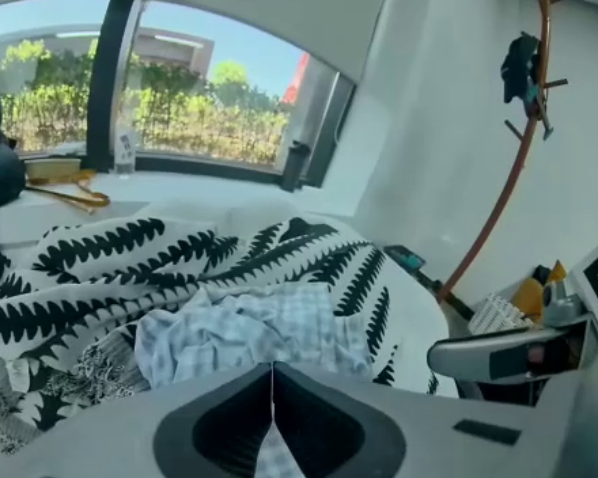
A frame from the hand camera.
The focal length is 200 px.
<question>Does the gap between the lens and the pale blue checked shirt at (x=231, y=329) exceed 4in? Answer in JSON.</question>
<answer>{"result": true}</answer>
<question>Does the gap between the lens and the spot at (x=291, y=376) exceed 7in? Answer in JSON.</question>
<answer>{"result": false}</answer>
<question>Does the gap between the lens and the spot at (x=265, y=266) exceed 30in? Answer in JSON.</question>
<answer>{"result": false}</answer>
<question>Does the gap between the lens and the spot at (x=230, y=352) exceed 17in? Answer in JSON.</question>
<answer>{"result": false}</answer>
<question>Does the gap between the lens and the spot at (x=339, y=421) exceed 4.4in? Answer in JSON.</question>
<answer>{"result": false}</answer>
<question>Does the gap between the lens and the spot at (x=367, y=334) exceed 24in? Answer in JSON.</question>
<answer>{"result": false}</answer>
